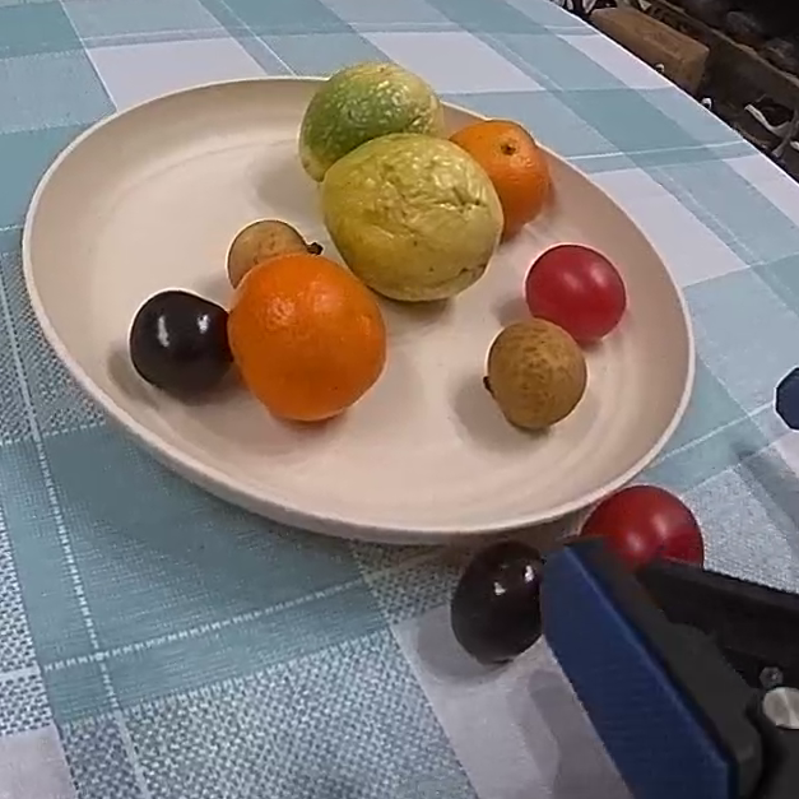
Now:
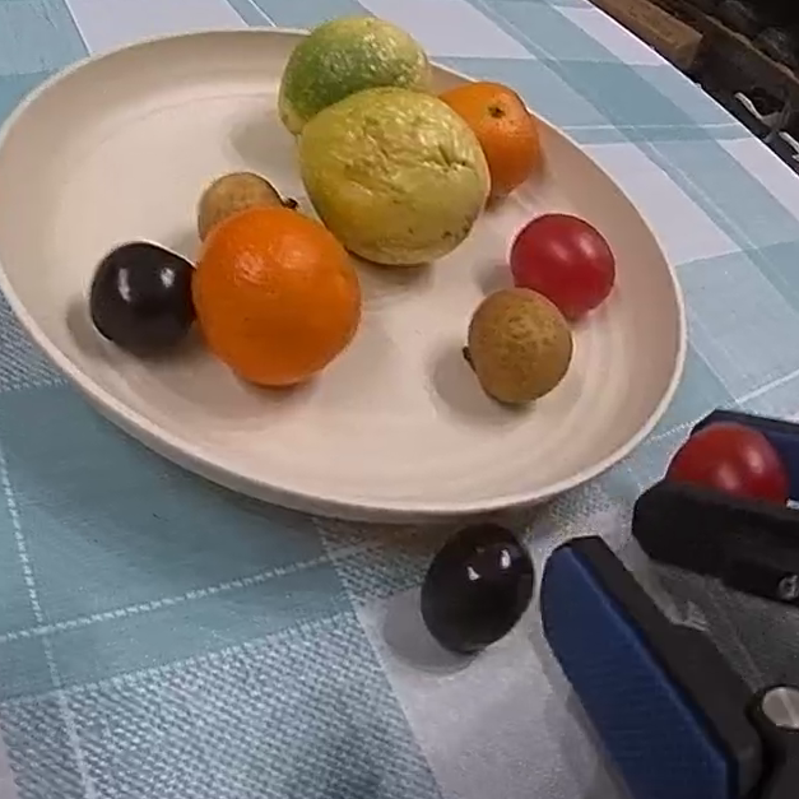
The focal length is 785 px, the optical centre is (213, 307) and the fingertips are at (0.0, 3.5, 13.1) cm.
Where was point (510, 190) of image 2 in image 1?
[523, 223]
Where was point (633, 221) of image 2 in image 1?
[641, 246]
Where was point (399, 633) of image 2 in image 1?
[432, 648]
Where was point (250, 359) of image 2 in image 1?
[284, 398]
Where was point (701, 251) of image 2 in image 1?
[708, 271]
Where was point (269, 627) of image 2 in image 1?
[311, 646]
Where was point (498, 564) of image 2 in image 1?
[521, 578]
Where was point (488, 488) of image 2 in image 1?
[511, 509]
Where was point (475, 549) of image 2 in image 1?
[500, 566]
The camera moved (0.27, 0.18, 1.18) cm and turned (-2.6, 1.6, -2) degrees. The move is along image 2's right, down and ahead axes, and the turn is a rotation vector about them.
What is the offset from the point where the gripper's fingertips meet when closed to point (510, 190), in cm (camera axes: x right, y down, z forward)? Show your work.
Match in image 1: (523, 223)
Lens distortion: too large to triangulate
Depth by eye ≈ 24.8 cm
Right of the camera ≈ 10.0 cm
Down from the camera ≈ -3.9 cm
Offset = (right, down, depth) - fingertips = (10.0, -3.9, 24.8) - (0.0, 3.5, 13.1) = (10.0, -7.4, 11.7) cm
Would closing now pinch that exact spot? no
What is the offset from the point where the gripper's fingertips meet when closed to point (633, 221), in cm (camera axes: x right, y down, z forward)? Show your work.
Match in image 1: (641, 246)
Lens distortion: too large to triangulate
Depth by eye ≈ 22.3 cm
Right of the camera ≈ 13.4 cm
Down from the camera ≈ -2.8 cm
Offset = (right, down, depth) - fingertips = (13.4, -2.8, 22.3) - (0.0, 3.5, 13.1) = (13.4, -6.3, 9.2) cm
Would closing now pinch that exact spot? no
